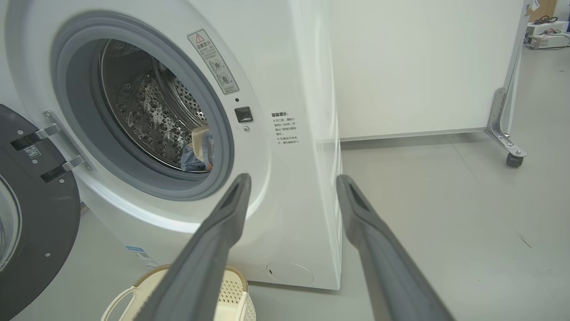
Input: Estimate how far the clothes located at (201,154) lies from the surface at (64,29) in the physical scene.
Output: about 10.2 inches
Input: How far into the scene is the clothes located at (201,154), counting from the camera?
Output: about 17.3 inches
Input: The surface at (401,109) or the surface at (64,29), farther from camera?
Output: the surface at (401,109)
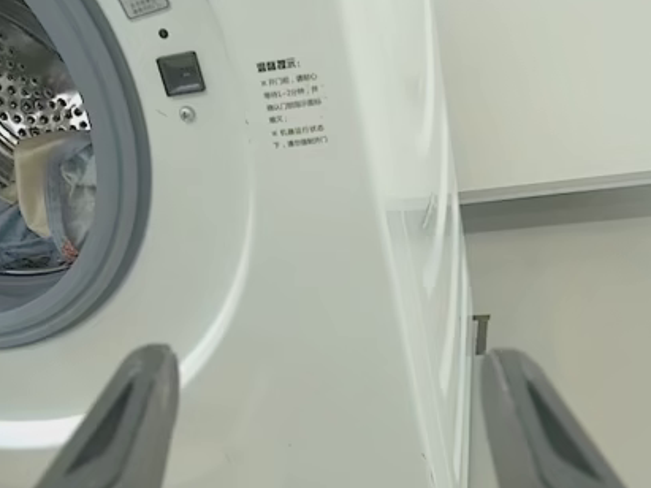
Input: Estimate how far the surface at (621,11) lies from the surface at (480,61) in the physical scene.
Output: about 6.1 inches
Input: How far into the scene is the surface at (536,129), counting from the camera?
Output: about 37.1 inches
Input: The surface at (512,262) or the surface at (287,67), farther from camera?
Output: the surface at (512,262)
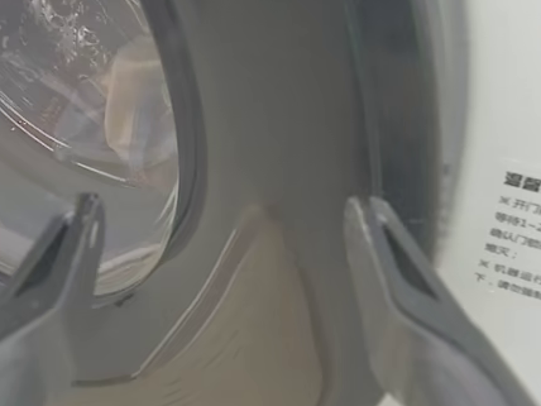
Input: Estimate how far the surface at (240,125) lies from the surface at (406,105) in the physical scene.
Output: about 1.4 inches
Input: How far into the scene is the surface at (406,105), counting from the camera?
Output: about 5.0 inches
Input: The surface at (316,404) or the surface at (379,87), farther from camera?
Output: the surface at (316,404)
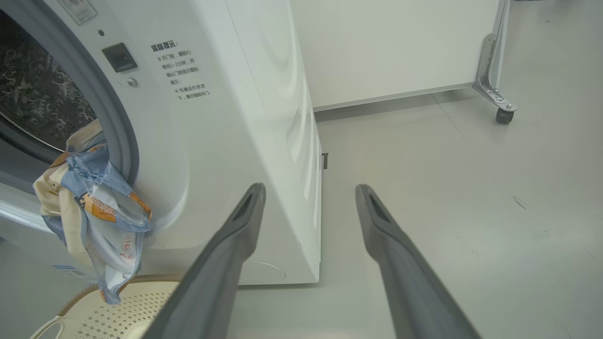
Input: Estimate how far the surface at (142,52) lies from the caster located at (503,115) in the physical scene.
Output: about 33.6 inches
Input: How far into the scene is the caster located at (503,115), counting from the camera?
Output: about 25.5 inches
Input: The surface at (456,162) or the surface at (142,52), farther from camera?
Output: the surface at (456,162)
